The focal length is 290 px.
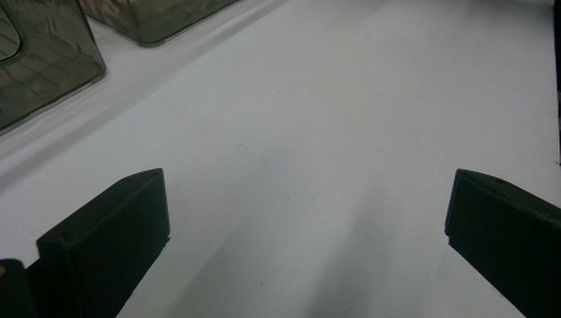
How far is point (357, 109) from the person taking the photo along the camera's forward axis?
0.189 meters

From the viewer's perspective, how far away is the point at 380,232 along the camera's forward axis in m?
0.138

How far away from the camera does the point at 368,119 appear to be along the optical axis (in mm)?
184

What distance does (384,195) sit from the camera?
151 millimetres

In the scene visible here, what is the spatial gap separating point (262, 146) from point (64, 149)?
3.99 inches

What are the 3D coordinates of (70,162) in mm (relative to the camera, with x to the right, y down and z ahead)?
(-103, 2, 141)

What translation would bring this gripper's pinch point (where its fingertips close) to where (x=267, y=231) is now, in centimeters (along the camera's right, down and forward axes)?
(-1.5, 2.6, 1.8)

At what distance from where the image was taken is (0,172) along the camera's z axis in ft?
0.437

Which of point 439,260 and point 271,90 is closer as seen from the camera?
point 439,260

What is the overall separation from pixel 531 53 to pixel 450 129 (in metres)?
0.158

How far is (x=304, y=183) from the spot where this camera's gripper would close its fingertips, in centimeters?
3.6

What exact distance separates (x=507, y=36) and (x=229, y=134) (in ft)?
0.961

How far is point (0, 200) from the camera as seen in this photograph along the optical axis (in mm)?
125

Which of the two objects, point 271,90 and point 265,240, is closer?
point 265,240

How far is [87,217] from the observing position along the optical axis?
59mm

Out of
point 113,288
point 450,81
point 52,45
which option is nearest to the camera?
point 113,288

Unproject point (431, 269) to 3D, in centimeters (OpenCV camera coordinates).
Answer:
(6.9, 5.0, 13.0)

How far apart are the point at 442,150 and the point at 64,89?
0.224 m

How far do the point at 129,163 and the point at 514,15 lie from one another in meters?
0.398

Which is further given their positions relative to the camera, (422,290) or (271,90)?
(271,90)

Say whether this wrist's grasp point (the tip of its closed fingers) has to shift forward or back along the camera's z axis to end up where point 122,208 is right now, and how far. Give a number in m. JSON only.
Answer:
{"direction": "back", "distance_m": 0.051}

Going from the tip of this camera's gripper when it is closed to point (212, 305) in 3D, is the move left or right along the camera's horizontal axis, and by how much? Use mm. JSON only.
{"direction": "left", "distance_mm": 36}

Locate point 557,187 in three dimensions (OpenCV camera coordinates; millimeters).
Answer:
(162, 17, 167)

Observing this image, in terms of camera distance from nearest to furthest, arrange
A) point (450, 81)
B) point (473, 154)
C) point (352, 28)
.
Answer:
point (473, 154)
point (450, 81)
point (352, 28)

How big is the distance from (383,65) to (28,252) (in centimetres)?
23.7

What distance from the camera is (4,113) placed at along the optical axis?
141 mm

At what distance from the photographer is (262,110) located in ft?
0.582
